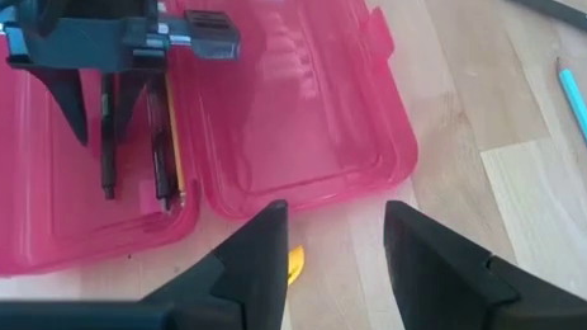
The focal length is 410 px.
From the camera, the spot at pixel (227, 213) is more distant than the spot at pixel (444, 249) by 20.2cm.
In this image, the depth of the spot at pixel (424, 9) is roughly 30.8cm.
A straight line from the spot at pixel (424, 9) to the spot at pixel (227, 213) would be 21.1cm long.
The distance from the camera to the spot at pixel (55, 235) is 29.0cm.
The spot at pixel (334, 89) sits 29.7cm from the camera.
